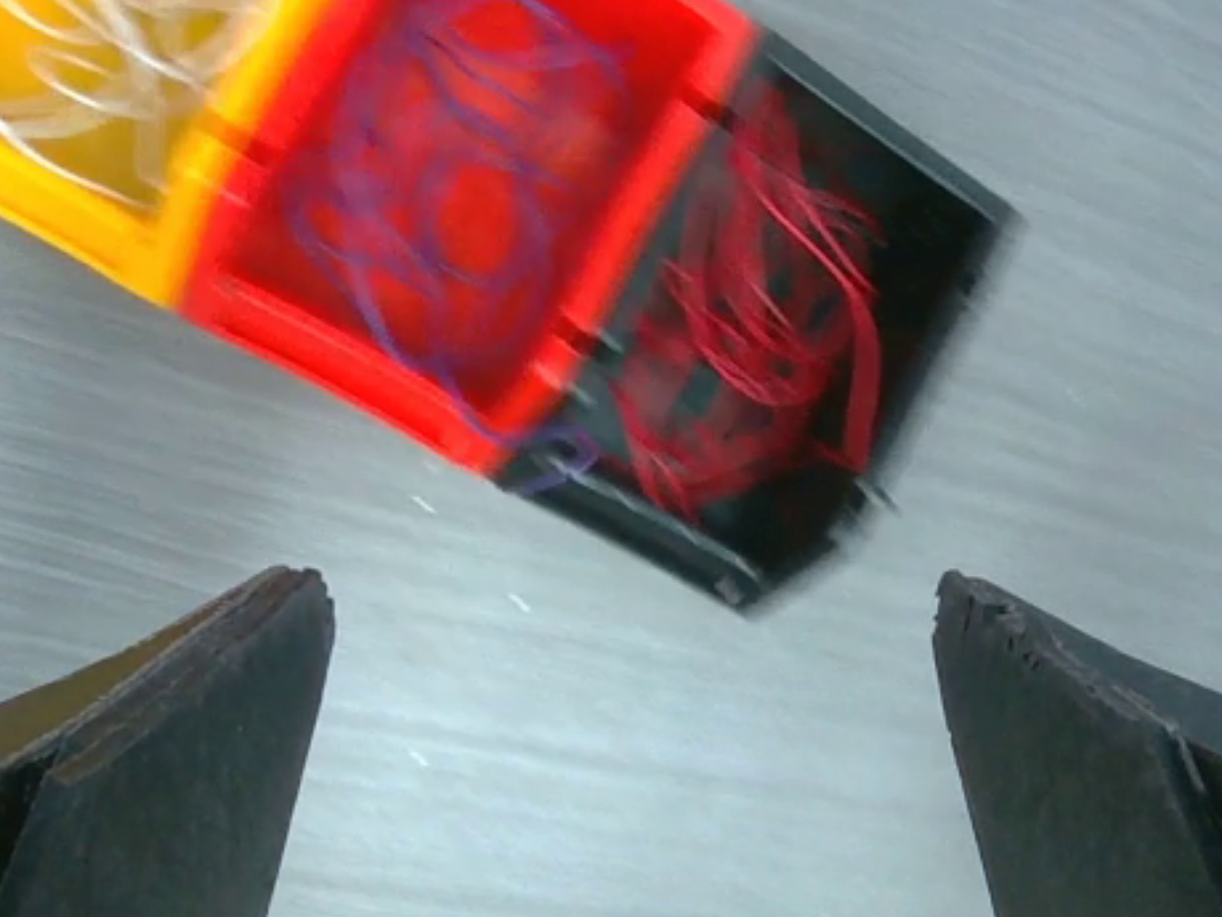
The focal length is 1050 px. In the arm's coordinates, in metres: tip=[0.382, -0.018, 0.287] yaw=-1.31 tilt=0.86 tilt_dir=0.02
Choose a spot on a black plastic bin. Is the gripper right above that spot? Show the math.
Black plastic bin: at (753, 540)
Where the gripper would land: (446, 474)
Gap right in the image ≈ 0.118 m
Gap up in the image ≈ -0.026 m
Image right, in the arm's axes = (cos(yaw), sin(yaw)) = (cos(-1.31), sin(-1.31)) = (0.258, -0.966)
Image up, in the arm's axes = (-sin(yaw), cos(yaw)) = (0.966, 0.258)
Move = gap right · image right + gap up · image up = 0.118 · (0.258, -0.966) + (-0.026) · (0.966, 0.258) = (0.005, -0.121) m
Goal = tip + move = (0.382, -0.018) + (0.005, -0.121) = (0.387, -0.139) m
Distance to move = √(0.005² + (-0.121)²) = 0.121 m
Lined up (within 0.02 m)? 0.121 ≥ 0.02, so no
